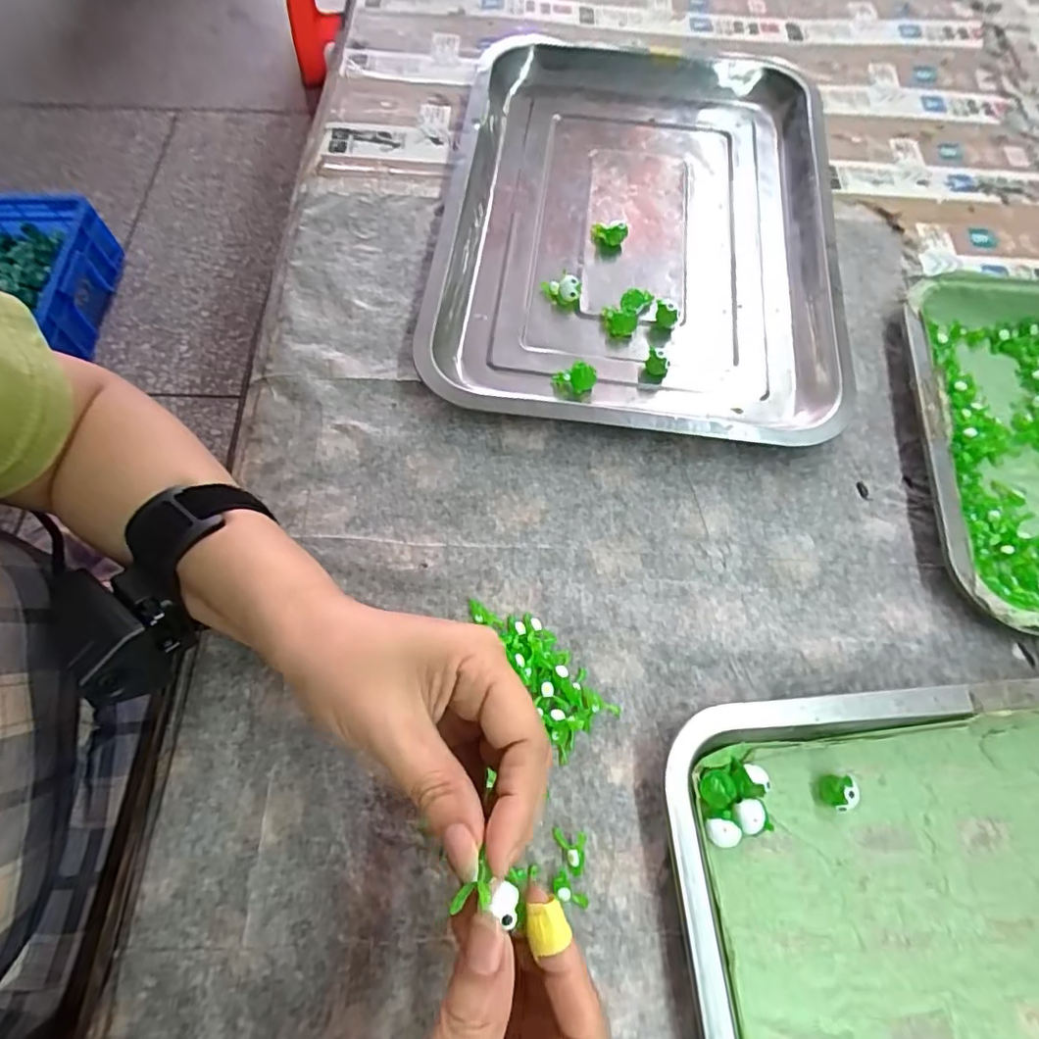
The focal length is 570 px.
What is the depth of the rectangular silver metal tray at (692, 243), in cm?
40.1
